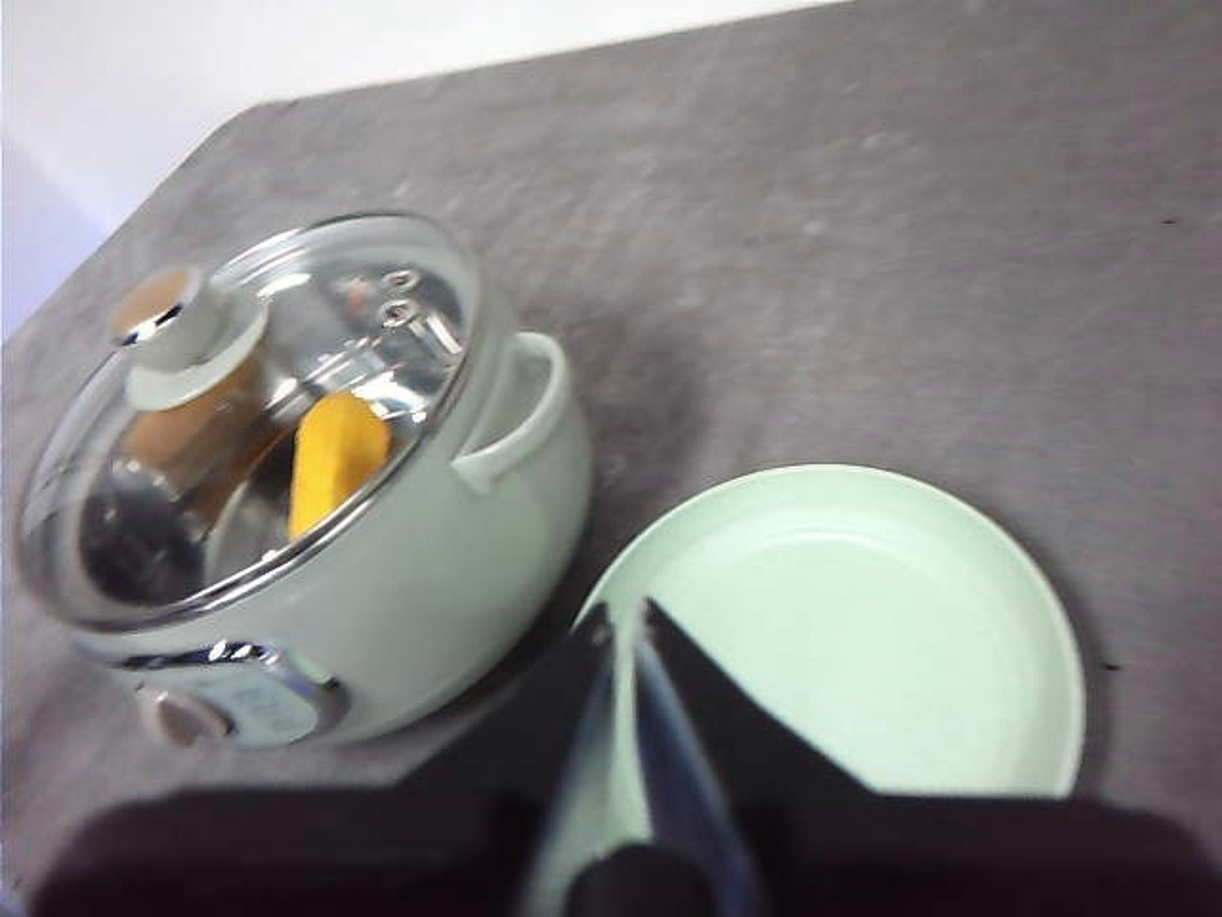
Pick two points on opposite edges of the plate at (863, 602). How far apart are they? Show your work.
Actual size ~ 18.2 cm
Edge pixels: (690, 501), (1081, 748)
Size in the image = sqrt((1081 - 690)**2 + (748 - 501)**2) = 462 px
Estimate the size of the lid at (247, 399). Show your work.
Actual size ~ 23.0 cm
Edge pixels: (47, 601), (426, 221)
Size in the image = sqrt((426 - 47)**2 + (601 - 221)**2) = 537 px
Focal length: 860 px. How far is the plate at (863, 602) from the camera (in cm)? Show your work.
Distance = focal length * actual size / size in the image = 860 * 18.2 / 462 = 33.9 cm
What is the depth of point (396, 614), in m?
0.338
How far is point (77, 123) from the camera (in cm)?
120.3
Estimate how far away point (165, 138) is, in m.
1.169
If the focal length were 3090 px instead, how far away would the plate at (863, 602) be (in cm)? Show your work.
Distance = focal length * actual size / size in the image = 3090 * 18.2 / 462 = 121.7 cm
